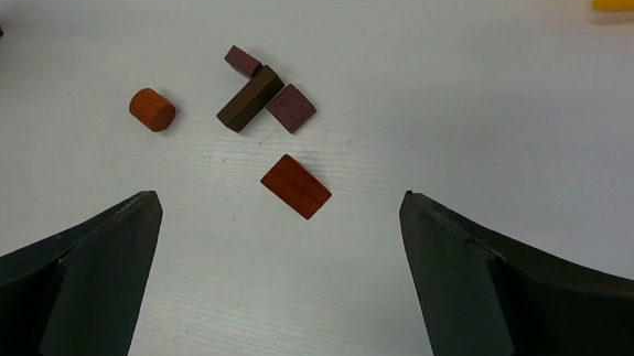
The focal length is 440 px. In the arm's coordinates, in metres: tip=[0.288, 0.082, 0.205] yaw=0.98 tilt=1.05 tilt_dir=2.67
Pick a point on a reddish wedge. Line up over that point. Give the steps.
Reddish wedge: pixel (294, 187)
Going straight down, the gripper lands at: (336, 211)
Offset right in the image ≈ -0.028 m
Offset up in the image ≈ 0.017 m
Image right, in the arm's axes = (cos(yaw), sin(yaw)) = (cos(0.98), sin(0.98)) = (0.557, 0.830)
Image up, in the arm's axes = (-sin(yaw), cos(yaw)) = (-0.830, 0.557)
Move = offset right × image right + offset up × image up = -0.028 × (0.557, 0.830) + 0.017 × (-0.830, 0.557) = (-0.030, -0.014) m
Target = tip + move = (0.288, 0.082) + (-0.030, -0.014) = (0.258, 0.068) m
Length of the move = √((-0.030)² + (-0.014)²) = 0.033 m
Already lined up (within 0.02 m)? 0.033 ≥ 0.02, so no
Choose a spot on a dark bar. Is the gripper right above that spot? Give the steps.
Dark bar: pixel (249, 98)
Going straight down, the gripper lands at: (336, 211)
Offset right in the image ≈ -0.063 m
Offset up in the image ≈ 0.089 m
Image right, in the arm's axes = (cos(yaw), sin(yaw)) = (cos(0.98), sin(0.98)) = (0.557, 0.830)
Image up, in the arm's axes = (-sin(yaw), cos(yaw)) = (-0.830, 0.557)
Move = offset right × image right + offset up × image up = -0.063 × (0.557, 0.830) + 0.089 × (-0.830, 0.557) = (-0.109, -0.003) m
Target = tip + move = (0.288, 0.082) + (-0.109, -0.003) = (0.179, 0.079) m
Length of the move = √((-0.109)² + (-0.003)²) = 0.109 m
Lined up (within 0.02 m)? 0.109 ≥ 0.02, so no
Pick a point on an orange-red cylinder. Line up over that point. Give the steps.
Orange-red cylinder: pixel (151, 109)
Going straight down, the gripper lands at: (336, 211)
Offset right in the image ≈ -0.151 m
Offset up in the image ≈ 0.085 m
Image right, in the arm's axes = (cos(yaw), sin(yaw)) = (cos(0.98), sin(0.98)) = (0.557, 0.830)
Image up, in the arm's axes = (-sin(yaw), cos(yaw)) = (-0.830, 0.557)
Move = offset right × image right + offset up × image up = -0.151 × (0.557, 0.830) + 0.085 × (-0.830, 0.557) = (-0.155, -0.078) m
Target = tip + move = (0.288, 0.082) + (-0.155, -0.078) = (0.133, 0.004) m
Length of the move = √((-0.155)² + (-0.078)²) = 0.174 m
Already lined up (within 0.02 m)? 0.174 ≥ 0.02, so no
